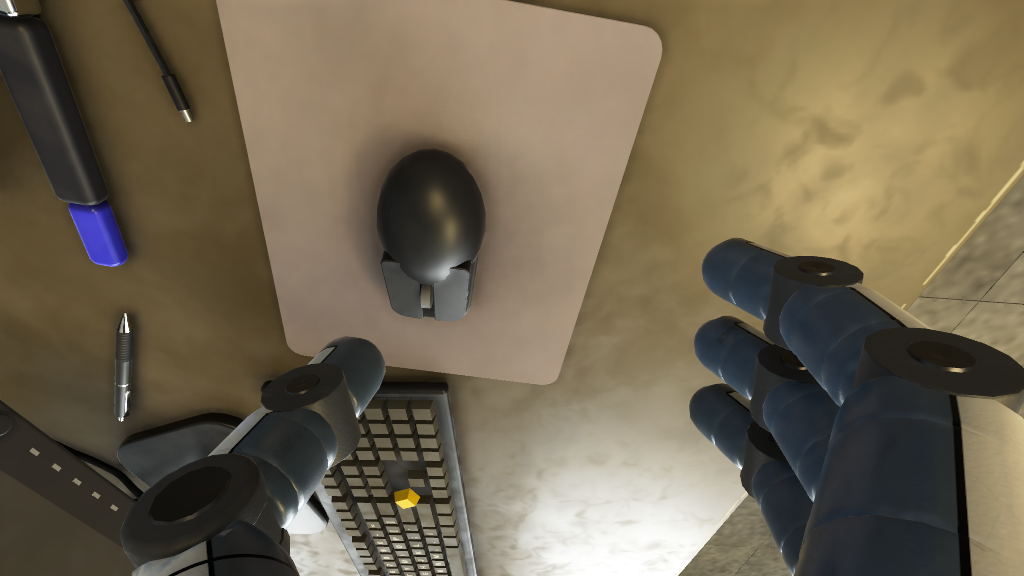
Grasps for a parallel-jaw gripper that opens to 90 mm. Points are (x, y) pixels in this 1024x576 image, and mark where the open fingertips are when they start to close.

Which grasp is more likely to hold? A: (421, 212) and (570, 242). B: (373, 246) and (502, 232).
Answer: B

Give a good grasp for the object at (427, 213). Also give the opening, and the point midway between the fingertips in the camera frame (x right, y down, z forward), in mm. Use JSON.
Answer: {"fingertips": [[365, 229], [501, 248]], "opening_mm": 80, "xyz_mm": [-46, -29, 268]}

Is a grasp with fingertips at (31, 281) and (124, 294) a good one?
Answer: No

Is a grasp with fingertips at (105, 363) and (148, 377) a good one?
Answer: Yes

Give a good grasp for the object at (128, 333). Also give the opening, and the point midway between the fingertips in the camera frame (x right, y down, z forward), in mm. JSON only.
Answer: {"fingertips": [[106, 362], [149, 375]], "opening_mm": 31, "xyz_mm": [-303, 64, 360]}

